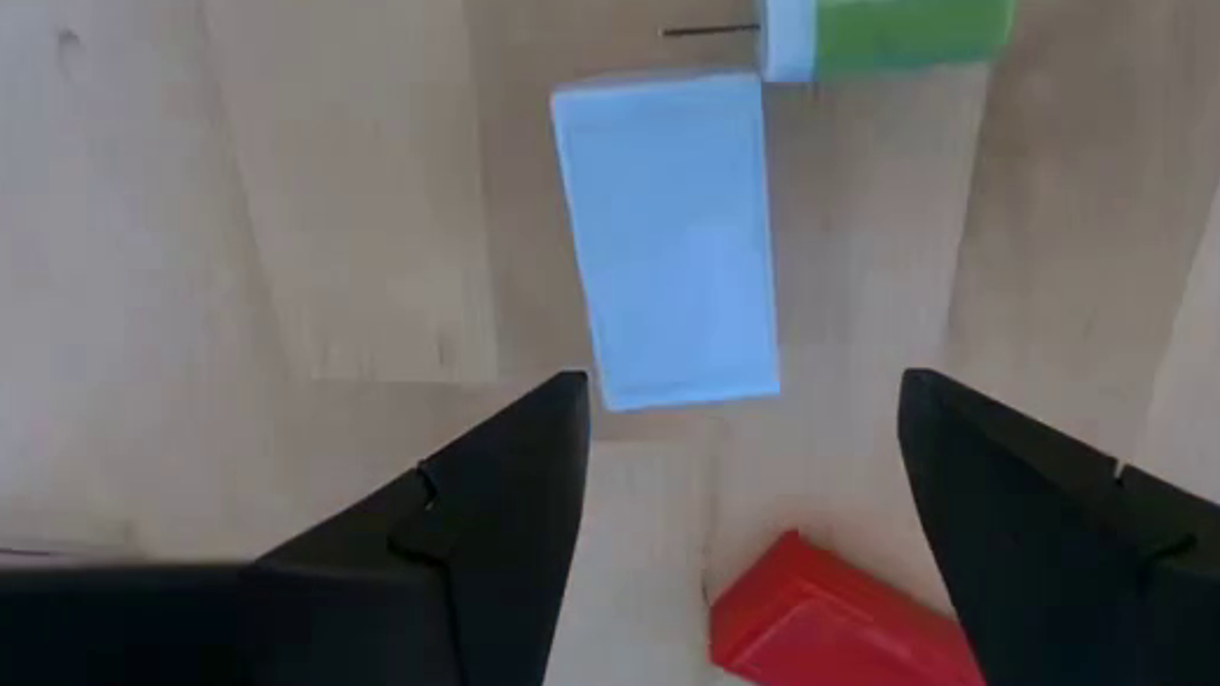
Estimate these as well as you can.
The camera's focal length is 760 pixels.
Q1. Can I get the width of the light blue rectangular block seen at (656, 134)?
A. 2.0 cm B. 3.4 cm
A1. B

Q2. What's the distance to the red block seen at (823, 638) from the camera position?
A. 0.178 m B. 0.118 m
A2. A

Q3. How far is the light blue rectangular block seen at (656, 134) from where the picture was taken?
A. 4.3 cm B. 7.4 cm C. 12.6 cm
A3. C

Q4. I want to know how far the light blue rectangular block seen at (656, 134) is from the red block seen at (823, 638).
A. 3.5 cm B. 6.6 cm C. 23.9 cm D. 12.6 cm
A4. D

